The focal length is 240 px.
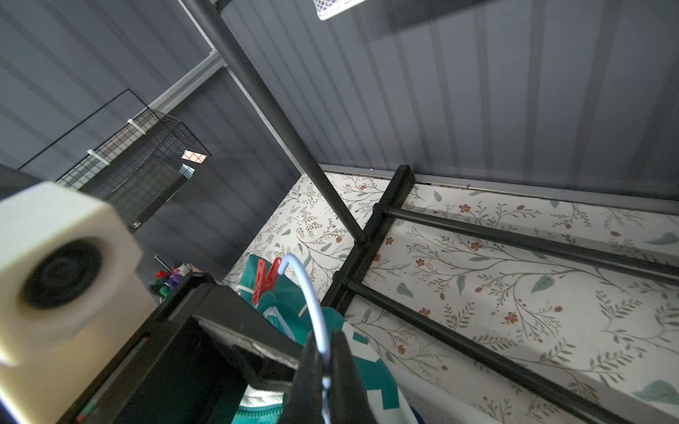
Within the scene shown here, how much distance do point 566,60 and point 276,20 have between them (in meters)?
0.47

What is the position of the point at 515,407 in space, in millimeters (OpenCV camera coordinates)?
(195, 201, 277)

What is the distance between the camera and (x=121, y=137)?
46.7 centimetres

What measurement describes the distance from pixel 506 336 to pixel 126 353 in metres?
0.38

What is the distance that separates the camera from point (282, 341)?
0.350 ft

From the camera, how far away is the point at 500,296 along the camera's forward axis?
1.127 ft

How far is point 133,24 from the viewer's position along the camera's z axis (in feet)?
1.52

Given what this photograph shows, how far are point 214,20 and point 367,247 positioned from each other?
37.2 centimetres

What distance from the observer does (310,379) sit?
0.226 ft

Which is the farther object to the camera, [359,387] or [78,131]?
[78,131]

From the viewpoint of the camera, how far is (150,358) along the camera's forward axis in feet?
0.31

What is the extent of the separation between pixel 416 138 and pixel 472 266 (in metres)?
0.26

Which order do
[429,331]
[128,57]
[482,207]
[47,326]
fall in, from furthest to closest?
[128,57] > [482,207] > [429,331] > [47,326]

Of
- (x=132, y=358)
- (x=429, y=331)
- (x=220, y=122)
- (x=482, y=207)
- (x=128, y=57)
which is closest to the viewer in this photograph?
(x=132, y=358)

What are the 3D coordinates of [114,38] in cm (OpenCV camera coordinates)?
(-44.4, -31.9, 44.8)

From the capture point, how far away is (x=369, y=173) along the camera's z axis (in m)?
0.64

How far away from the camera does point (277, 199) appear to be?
0.79 metres

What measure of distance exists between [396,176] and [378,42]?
0.765 feet

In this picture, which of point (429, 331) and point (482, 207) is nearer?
point (429, 331)

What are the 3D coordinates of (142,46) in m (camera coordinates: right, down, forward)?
(-0.412, -0.323, 0.480)

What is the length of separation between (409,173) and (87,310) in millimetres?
520

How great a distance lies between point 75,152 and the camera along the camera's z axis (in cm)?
43.6

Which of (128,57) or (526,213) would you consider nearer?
(526,213)
